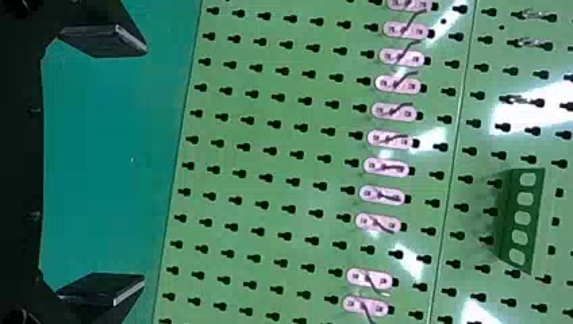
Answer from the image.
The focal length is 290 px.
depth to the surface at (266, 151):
675 mm
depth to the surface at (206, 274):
661 mm
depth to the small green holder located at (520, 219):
576 mm
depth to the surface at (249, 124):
664 mm
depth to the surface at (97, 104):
404 mm
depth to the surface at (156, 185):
597 mm
